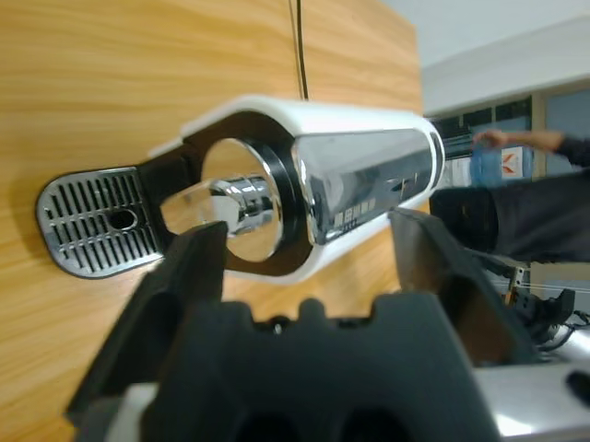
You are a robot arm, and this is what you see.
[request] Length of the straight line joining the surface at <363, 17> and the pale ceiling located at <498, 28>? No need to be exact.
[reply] Approximately 155cm
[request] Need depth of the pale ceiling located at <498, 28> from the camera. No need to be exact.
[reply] Approximately 151cm
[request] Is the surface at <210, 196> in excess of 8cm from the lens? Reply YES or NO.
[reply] YES
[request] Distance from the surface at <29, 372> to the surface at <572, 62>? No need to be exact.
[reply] Approximately 242cm
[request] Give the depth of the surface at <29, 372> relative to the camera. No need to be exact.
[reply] Approximately 20cm
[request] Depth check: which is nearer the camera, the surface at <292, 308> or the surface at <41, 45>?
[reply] The surface at <41, 45>
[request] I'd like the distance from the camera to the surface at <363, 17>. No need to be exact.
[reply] Approximately 56cm
